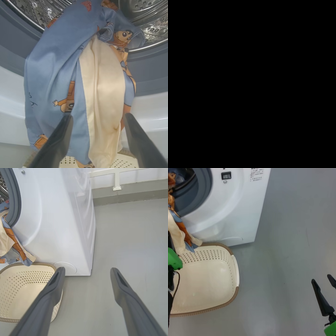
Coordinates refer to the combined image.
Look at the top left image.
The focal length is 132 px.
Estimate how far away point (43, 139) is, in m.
0.214
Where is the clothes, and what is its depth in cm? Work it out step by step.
Pixel: (54, 67)
Edges: (24, 72), (133, 99)
Span in the image = √((133 − 24)² + (99 − 72)²) = 112 px
Physical span ≈ 12.5 cm
Distance = focal length × physical span ÷ span in the image = 132 × 12.5 ÷ 112 = 14.7 cm
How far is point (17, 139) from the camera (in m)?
0.309
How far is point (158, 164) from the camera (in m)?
0.060
